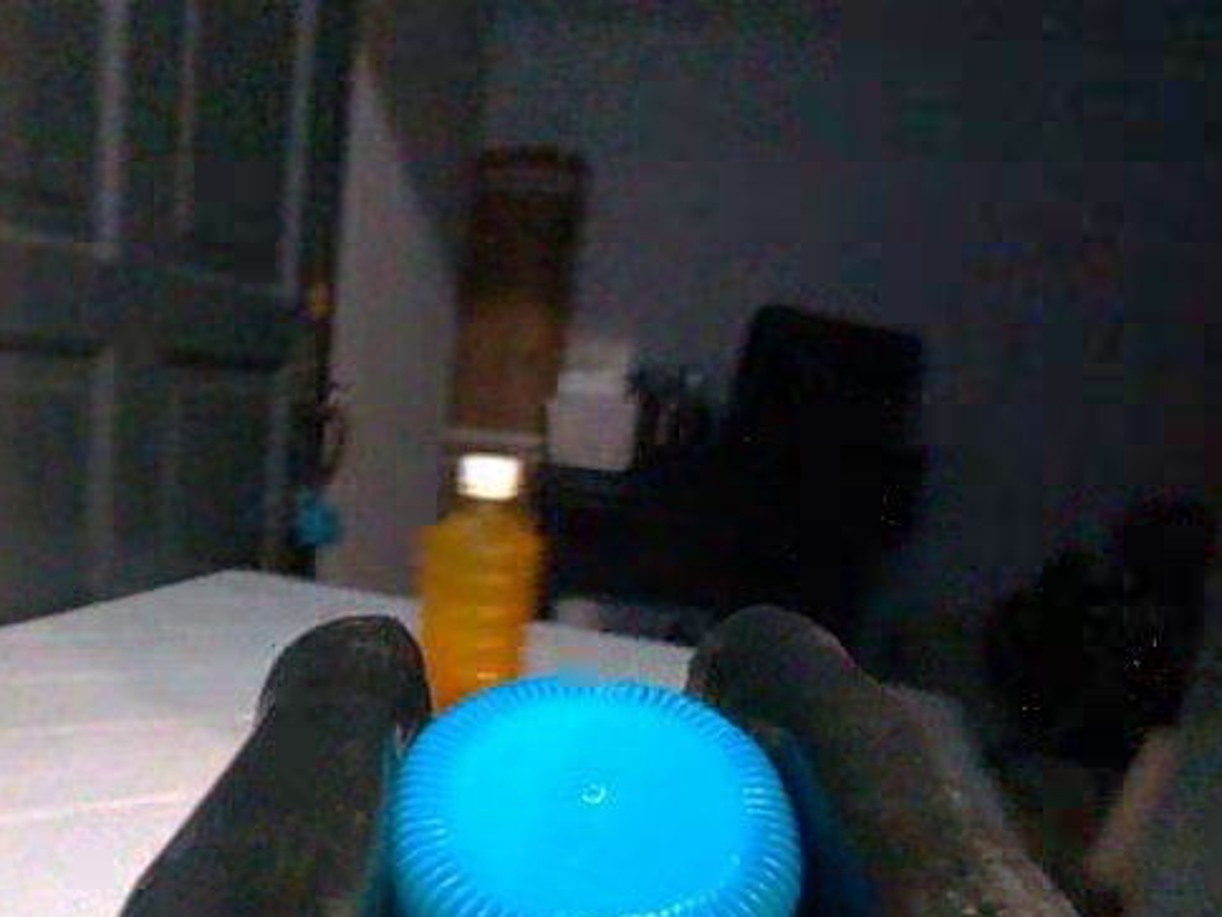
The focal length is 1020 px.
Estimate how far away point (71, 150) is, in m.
0.845
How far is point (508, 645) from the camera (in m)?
0.549
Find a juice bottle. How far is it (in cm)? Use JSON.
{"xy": [486, 549], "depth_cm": 53.8}
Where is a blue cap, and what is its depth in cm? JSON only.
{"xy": [597, 860], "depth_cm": 6.8}
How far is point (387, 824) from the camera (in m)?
0.070
